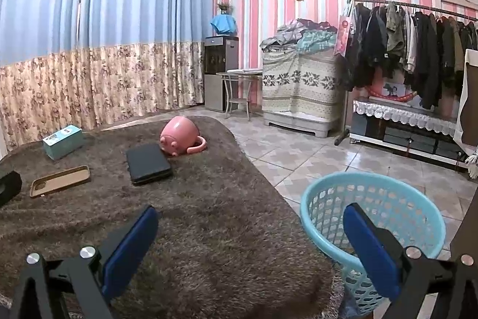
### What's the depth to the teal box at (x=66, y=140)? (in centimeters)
44.2 cm

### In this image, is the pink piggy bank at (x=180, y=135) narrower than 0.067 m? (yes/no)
no

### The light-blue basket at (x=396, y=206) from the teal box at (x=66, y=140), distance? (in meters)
0.781 m

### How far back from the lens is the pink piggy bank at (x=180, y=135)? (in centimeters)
46.7 cm

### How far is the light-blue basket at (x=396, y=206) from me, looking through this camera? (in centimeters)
36.6 cm

